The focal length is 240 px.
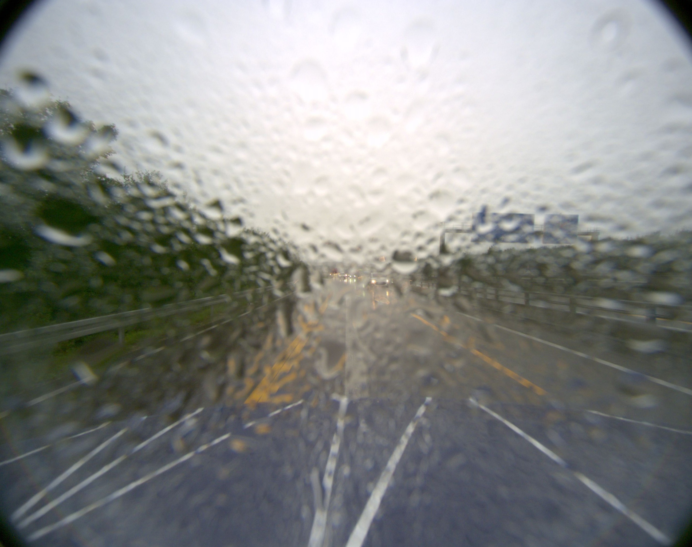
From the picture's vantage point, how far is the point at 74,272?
301 inches

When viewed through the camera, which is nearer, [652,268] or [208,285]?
[208,285]

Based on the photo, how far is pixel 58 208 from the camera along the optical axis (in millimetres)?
7441

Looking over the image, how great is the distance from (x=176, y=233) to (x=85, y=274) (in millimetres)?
5290

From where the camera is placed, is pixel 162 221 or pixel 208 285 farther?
pixel 208 285

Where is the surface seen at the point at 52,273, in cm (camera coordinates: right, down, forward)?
(-817, -6, 673)

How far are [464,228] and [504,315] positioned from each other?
31257mm

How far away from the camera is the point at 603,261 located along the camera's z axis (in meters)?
36.3

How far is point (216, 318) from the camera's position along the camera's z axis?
9961 millimetres

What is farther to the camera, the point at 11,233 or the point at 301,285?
the point at 301,285

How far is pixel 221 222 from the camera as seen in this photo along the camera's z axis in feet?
68.4

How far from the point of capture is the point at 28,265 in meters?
6.33

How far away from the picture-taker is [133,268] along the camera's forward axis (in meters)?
9.90

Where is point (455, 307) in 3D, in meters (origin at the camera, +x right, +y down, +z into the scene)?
(5.24, 1.52, 11.82)

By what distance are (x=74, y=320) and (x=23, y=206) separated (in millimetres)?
3582

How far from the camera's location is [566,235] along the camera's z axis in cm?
3512

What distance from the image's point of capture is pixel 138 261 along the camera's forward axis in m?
9.96

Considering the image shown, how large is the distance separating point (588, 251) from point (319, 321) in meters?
51.5

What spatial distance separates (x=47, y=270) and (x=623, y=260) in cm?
5367

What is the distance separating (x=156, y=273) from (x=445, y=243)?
33.7 meters

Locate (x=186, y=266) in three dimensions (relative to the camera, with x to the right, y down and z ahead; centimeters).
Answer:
(-887, -52, 1339)

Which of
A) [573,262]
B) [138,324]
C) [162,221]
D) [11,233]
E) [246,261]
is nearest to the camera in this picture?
[138,324]

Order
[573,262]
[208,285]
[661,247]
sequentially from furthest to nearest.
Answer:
[573,262] → [661,247] → [208,285]
